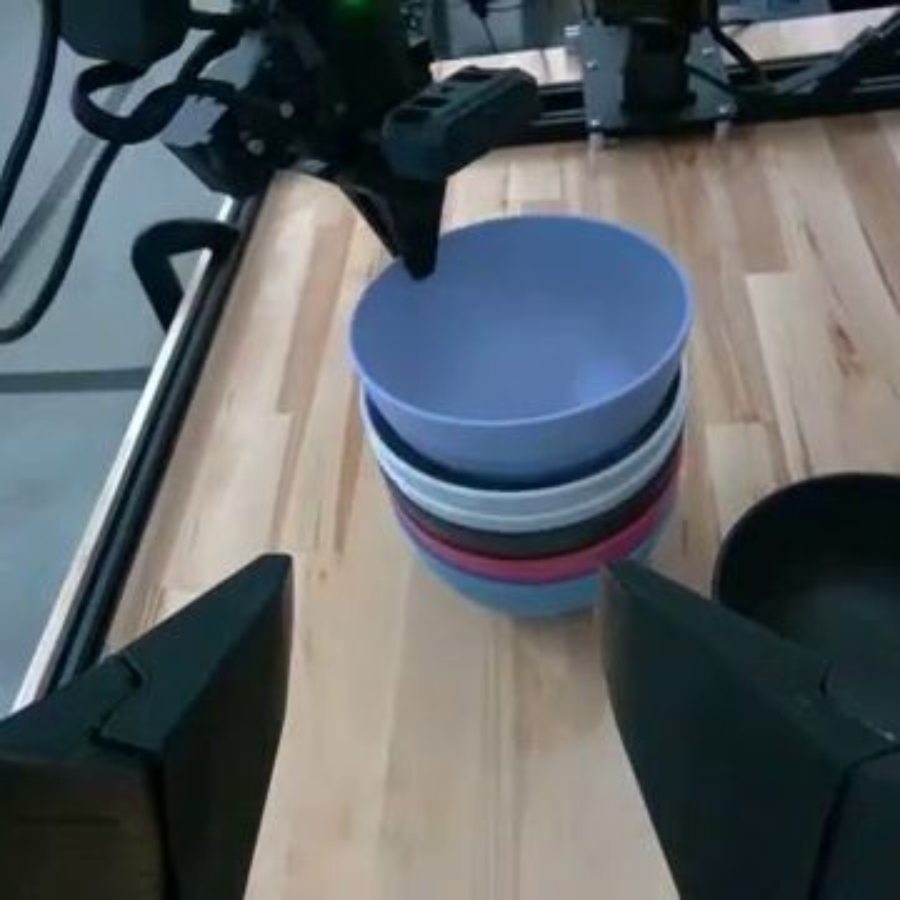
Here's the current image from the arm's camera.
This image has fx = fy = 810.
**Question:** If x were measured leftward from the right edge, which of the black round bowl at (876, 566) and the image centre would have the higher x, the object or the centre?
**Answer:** the centre

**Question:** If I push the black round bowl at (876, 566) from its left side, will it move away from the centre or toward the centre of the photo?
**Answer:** away from the centre

